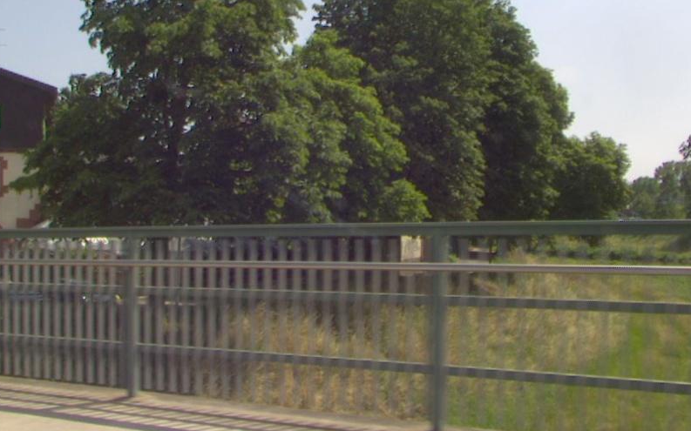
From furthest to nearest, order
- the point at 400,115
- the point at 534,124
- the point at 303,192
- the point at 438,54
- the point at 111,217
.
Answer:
the point at 534,124 → the point at 438,54 → the point at 400,115 → the point at 303,192 → the point at 111,217

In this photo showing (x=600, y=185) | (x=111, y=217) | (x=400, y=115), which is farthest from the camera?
(x=600, y=185)

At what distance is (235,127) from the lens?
25090 millimetres

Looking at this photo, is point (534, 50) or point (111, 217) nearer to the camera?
point (111, 217)

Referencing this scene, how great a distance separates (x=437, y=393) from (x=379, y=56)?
1679cm

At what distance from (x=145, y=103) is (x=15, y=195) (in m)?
20.7

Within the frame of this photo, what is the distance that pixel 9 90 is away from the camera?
44534mm

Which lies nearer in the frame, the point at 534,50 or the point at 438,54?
the point at 438,54

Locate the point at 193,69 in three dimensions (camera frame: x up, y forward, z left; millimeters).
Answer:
(3783, 22742, 4115)

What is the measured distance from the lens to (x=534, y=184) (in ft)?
162

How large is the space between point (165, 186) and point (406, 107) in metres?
18.3

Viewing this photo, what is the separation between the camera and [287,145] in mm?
23393

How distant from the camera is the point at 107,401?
20740mm

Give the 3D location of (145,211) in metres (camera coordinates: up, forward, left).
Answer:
(0.12, 22.53, 5.38)

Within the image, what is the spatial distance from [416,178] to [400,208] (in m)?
6.17

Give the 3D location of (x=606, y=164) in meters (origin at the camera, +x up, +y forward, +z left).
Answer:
(4.35, 79.52, -23.19)

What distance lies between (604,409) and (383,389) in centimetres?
876

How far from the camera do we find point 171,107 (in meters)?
23.9

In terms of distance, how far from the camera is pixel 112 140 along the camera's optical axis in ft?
83.2

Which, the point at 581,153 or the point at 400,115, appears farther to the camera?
the point at 581,153

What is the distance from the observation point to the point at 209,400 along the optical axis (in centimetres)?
2247

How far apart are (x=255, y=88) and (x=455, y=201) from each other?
20147 millimetres

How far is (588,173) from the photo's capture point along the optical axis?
3123 inches
